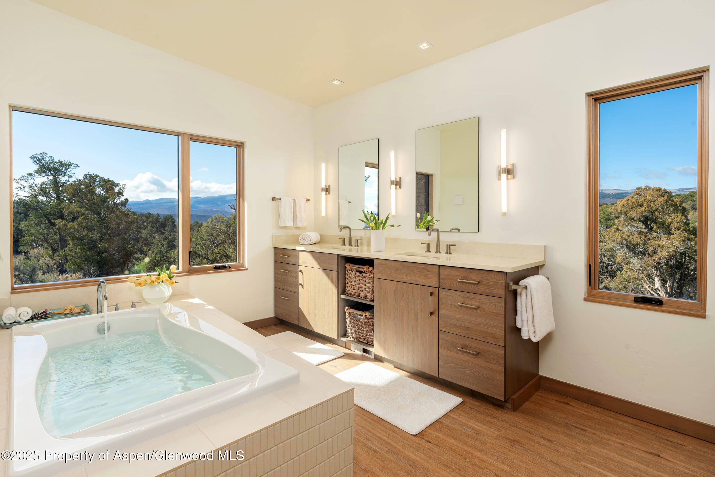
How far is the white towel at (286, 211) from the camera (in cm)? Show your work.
Edge pixels: (286, 197), (286, 226)
True size: about 32.7 cm
Size in the image = 226 - 197 = 29 px
Focal length: about 360 px
Distance from the camera = focal length * true size / size in the image = 360 * 32.7 / 29 = 405.9 cm
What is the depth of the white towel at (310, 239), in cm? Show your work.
Edge pixels: (298, 239), (320, 237)
True size: about 25.3 cm
Size in the image = sqrt((320 - 298)^2 + (239 - 237)^2) = 22 px
Distance from the camera = focal length * true size / size in the image = 360 * 25.3 / 22 = 414.0 cm
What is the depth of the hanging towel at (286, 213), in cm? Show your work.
Edge pixels: (285, 197), (285, 226)
True size: about 32.9 cm
Size in the image = 226 - 197 = 29 px
Distance from the camera = focal length * true size / size in the image = 360 * 32.9 / 29 = 408.4 cm
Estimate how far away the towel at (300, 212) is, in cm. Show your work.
Edge pixels: (299, 198), (300, 226)
True size: about 33.5 cm
Size in the image = sqrt((300 - 299)^2 + (226 - 198)^2) = 28 px
Distance from the camera = focal length * true size / size in the image = 360 * 33.5 / 28 = 430.7 cm
